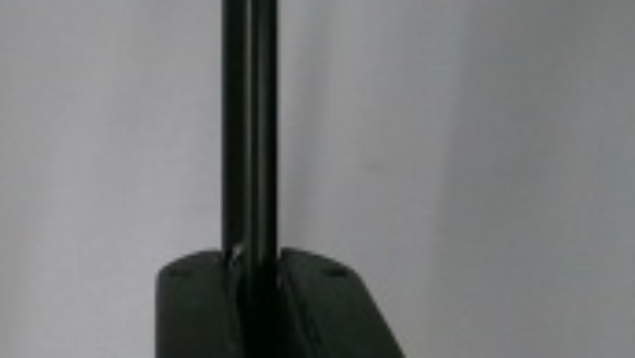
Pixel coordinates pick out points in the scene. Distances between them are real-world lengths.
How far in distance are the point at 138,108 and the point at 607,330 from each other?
12.9 centimetres

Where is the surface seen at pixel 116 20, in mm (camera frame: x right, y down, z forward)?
(-53, -42, 210)

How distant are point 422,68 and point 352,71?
0.73 inches

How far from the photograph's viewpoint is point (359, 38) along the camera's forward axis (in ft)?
0.724

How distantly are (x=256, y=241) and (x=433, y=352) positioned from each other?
4.64 inches

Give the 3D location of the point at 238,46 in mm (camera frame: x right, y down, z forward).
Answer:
(-9, -15, 93)

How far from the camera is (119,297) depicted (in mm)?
190

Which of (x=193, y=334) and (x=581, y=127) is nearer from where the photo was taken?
(x=193, y=334)

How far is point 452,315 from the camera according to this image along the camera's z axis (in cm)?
20.4

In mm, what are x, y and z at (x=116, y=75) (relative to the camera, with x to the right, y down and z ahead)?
(-52, -27, 205)

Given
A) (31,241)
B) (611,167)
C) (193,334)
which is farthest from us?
(611,167)

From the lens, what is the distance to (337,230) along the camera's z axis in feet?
0.674

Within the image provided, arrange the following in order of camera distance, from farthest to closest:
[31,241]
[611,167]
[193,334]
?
1. [611,167]
2. [31,241]
3. [193,334]

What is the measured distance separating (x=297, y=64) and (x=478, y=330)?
8.1 centimetres

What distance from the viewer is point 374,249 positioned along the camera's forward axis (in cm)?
20.6

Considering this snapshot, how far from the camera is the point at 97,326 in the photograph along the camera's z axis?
0.612 ft

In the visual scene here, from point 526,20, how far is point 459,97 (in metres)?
0.029

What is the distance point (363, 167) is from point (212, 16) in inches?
2.21

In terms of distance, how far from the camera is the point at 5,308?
18.3 centimetres

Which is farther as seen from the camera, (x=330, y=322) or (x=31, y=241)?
(x=31, y=241)

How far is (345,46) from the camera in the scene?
0.219 metres

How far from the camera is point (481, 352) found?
20.3cm

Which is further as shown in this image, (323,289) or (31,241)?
(31,241)
